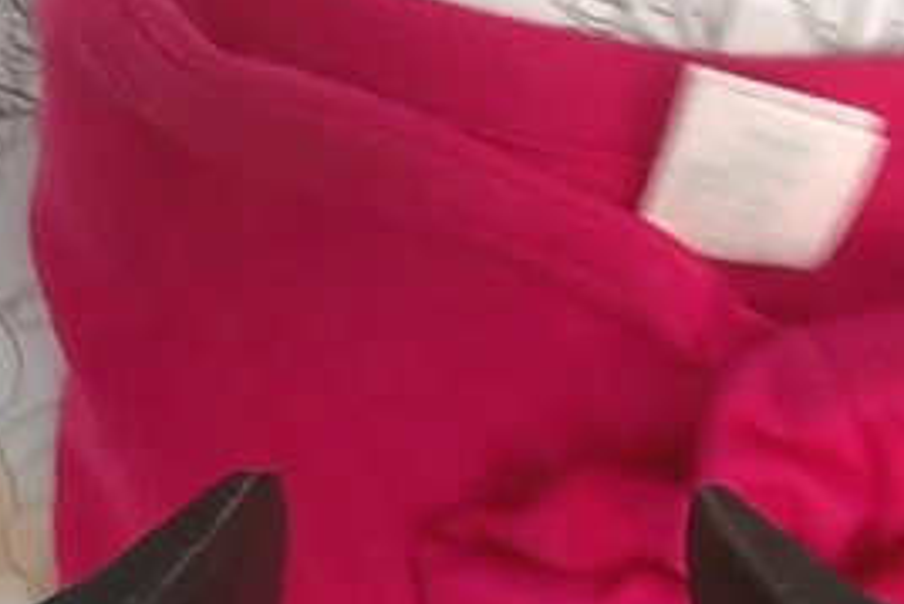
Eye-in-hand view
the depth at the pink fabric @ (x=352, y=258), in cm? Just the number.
17.6
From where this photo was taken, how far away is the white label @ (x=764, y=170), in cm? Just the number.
17.4
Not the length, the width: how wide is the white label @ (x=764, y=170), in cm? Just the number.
2.8
